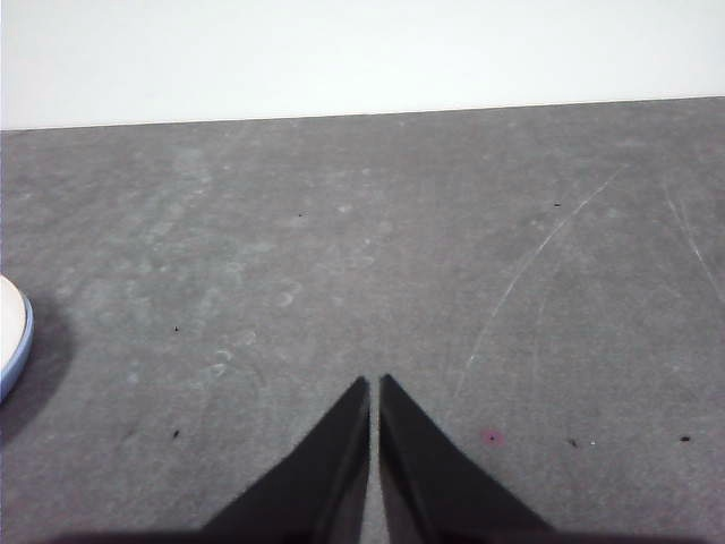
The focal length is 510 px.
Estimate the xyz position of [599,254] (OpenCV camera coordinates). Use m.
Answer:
(0.170, -0.012, 0.381)

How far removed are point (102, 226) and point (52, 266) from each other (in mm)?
67

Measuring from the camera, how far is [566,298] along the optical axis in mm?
338

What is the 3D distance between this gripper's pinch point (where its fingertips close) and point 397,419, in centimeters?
2.6

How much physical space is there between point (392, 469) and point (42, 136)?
0.773 meters

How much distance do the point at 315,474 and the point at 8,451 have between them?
0.837ft

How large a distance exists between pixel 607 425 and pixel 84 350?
0.303 metres

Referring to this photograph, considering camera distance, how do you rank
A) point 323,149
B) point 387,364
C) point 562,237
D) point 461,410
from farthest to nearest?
point 323,149, point 562,237, point 387,364, point 461,410

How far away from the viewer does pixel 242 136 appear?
647 millimetres

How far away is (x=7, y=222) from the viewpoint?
476 mm

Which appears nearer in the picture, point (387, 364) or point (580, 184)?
point (387, 364)

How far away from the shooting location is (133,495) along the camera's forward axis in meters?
0.233

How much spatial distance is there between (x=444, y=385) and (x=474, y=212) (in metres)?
0.207

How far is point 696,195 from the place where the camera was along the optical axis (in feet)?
1.481

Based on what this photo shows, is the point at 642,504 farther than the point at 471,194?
No

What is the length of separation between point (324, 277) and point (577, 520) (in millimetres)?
223

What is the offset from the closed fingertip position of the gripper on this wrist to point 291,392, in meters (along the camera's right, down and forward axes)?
(-0.045, 0.038, 0.157)

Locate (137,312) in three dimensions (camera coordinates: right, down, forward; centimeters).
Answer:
(-15.9, 2.8, 34.9)

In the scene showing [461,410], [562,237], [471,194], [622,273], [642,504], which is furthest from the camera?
[471,194]

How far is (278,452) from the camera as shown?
0.249 m

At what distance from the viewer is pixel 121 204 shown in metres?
0.495

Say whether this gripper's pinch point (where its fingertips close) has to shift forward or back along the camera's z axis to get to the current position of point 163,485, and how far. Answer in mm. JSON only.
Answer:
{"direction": "forward", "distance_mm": 113}

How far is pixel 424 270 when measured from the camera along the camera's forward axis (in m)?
0.375

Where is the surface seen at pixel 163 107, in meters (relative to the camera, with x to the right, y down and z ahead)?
(-0.284, -0.223, 0.700)

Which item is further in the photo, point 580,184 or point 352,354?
point 580,184

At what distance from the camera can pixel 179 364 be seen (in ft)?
0.998

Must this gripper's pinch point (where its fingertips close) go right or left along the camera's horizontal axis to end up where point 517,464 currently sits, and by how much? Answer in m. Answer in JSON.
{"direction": "right", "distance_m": 0.066}
